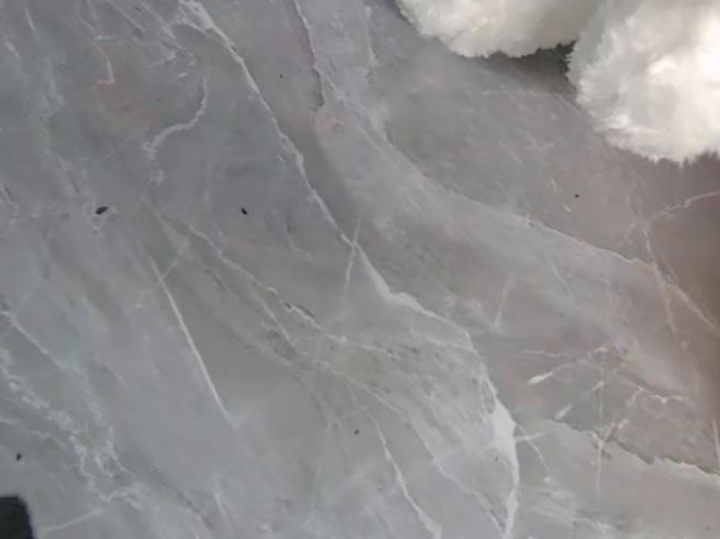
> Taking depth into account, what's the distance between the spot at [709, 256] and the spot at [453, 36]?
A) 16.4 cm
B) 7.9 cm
A)
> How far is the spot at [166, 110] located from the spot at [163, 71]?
1.8 cm.
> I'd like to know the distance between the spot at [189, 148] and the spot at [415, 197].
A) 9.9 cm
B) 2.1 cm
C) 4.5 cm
A)
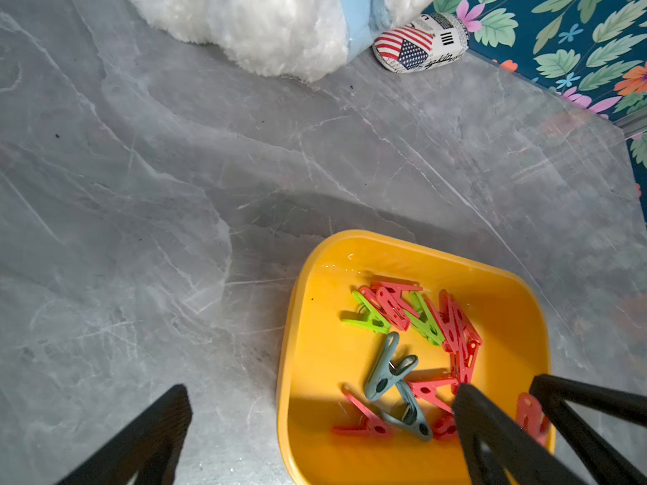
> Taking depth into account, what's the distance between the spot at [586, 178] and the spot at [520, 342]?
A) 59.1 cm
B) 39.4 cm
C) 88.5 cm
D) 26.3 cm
B)
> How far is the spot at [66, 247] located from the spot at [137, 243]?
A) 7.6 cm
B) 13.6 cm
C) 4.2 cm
C)
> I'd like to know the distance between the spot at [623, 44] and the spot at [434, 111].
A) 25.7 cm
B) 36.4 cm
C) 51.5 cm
B)
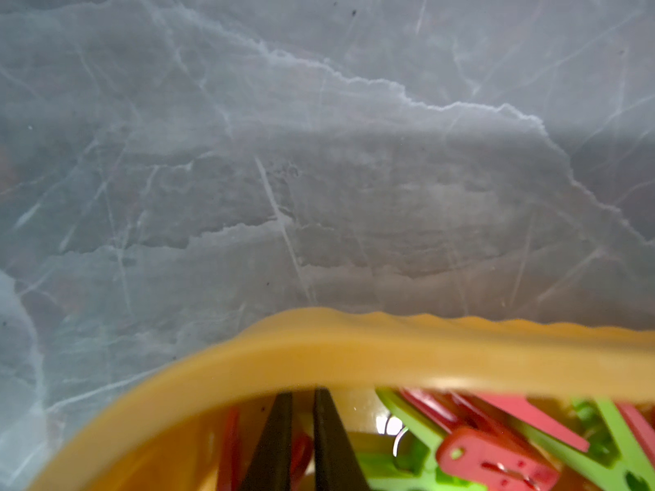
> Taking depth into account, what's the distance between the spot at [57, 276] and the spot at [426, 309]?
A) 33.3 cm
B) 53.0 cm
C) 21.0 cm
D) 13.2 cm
D)
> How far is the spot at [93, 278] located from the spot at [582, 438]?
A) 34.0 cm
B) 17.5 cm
B)
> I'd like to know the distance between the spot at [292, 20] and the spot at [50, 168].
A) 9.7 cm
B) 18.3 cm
A)
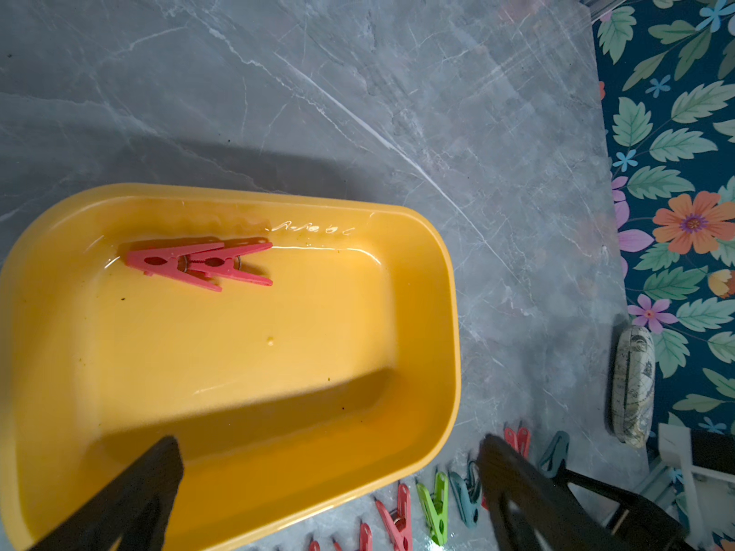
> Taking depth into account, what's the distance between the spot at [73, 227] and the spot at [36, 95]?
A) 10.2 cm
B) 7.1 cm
A)
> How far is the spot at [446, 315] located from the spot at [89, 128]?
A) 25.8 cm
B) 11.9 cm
A)
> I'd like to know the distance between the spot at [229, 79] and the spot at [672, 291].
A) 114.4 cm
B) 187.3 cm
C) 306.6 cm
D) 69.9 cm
D)
